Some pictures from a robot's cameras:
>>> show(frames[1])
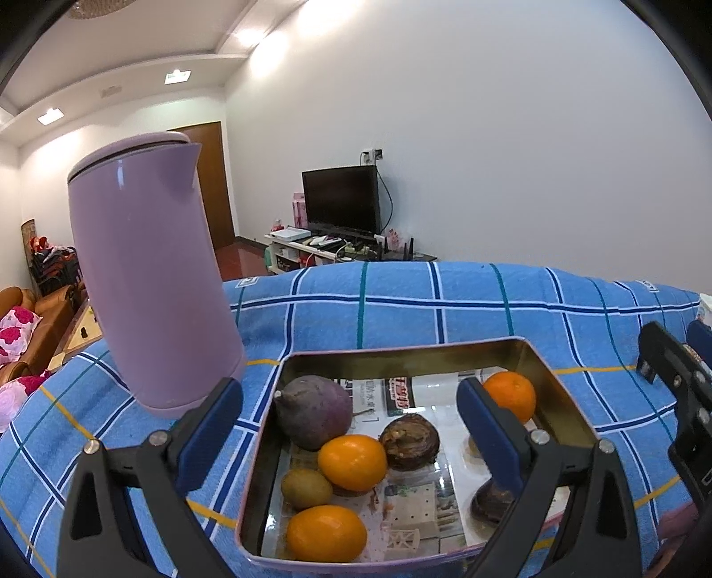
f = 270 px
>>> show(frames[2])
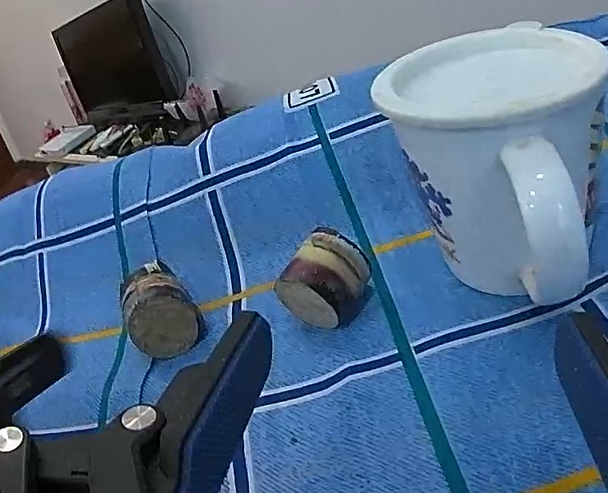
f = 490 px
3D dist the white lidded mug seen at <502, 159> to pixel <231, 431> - 0.119 meters.
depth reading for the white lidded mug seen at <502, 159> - 0.152 meters.
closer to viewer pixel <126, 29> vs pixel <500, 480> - Pixel <500, 480>.
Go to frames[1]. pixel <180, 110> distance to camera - 2.661 meters.
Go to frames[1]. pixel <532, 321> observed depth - 0.242 meters.
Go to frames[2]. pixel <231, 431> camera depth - 0.095 meters.
